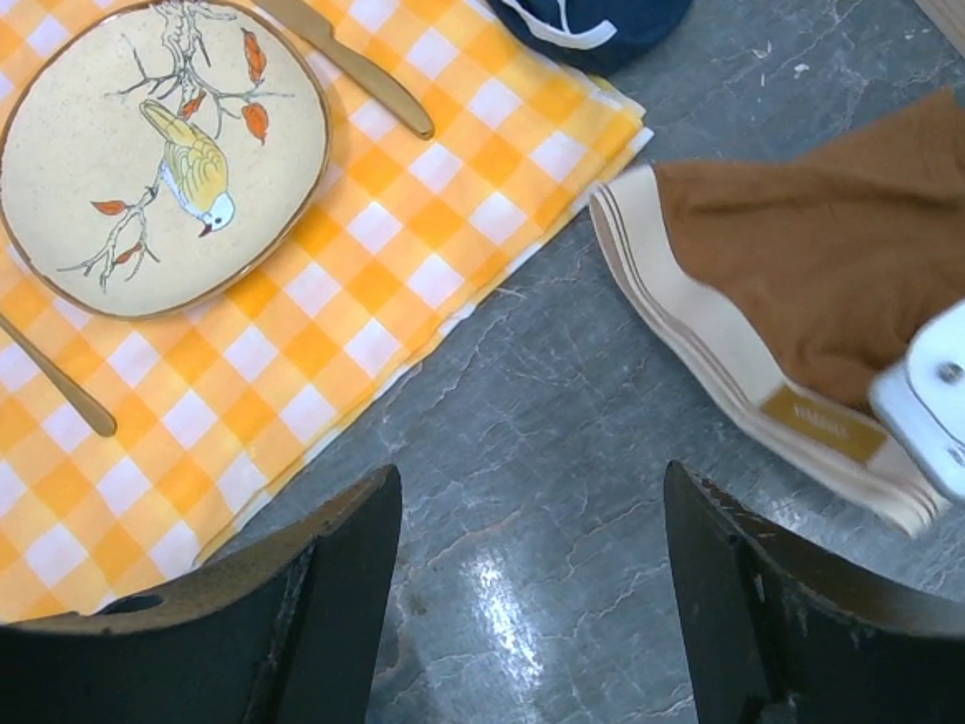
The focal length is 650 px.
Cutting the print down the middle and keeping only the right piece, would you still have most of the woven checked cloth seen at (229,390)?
no
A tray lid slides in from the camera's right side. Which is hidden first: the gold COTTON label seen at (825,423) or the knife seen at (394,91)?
the gold COTTON label
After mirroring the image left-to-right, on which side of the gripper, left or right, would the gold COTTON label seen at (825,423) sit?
left
